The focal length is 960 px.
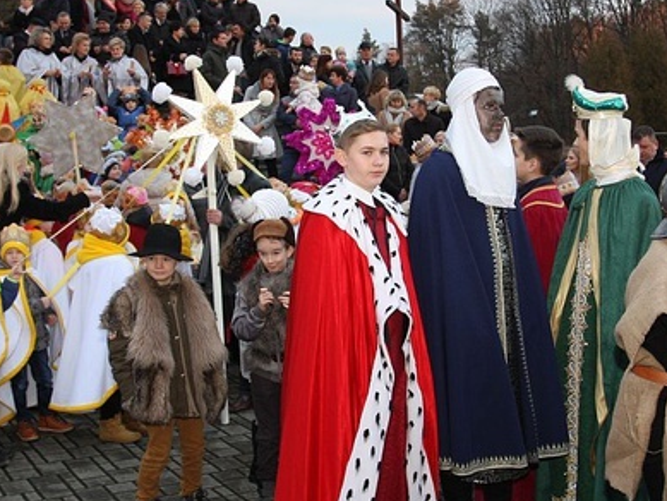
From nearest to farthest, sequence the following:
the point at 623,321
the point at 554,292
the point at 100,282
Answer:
the point at 623,321 → the point at 554,292 → the point at 100,282

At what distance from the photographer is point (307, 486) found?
417 centimetres

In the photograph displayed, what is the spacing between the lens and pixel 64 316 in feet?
24.6

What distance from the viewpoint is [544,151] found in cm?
533

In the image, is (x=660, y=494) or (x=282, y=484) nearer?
(x=660, y=494)

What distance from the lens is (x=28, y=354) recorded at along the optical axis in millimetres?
6962

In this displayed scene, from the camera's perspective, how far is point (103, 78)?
48.5 ft

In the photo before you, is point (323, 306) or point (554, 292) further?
point (554, 292)

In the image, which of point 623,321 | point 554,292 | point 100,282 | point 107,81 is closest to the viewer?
point 623,321

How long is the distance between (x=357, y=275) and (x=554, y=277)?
1474mm

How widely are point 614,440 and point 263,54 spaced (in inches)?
481

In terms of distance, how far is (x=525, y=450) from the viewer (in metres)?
4.70

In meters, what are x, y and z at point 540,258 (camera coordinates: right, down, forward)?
(1.25, 0.05, 5.79)

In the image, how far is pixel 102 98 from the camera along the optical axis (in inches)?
579

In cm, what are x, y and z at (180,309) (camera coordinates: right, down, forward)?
(-85, 33, 543)

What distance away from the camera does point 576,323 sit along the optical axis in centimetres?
509

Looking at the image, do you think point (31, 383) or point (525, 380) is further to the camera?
point (31, 383)

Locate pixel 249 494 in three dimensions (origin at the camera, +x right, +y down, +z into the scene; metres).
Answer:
(-0.52, 1.51, 6.03)

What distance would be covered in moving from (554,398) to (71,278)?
4.09 meters

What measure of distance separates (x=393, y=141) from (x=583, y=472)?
6.32 metres

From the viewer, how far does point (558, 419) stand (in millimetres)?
4879

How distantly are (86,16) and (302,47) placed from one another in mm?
4212

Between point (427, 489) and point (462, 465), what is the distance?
10.8 inches
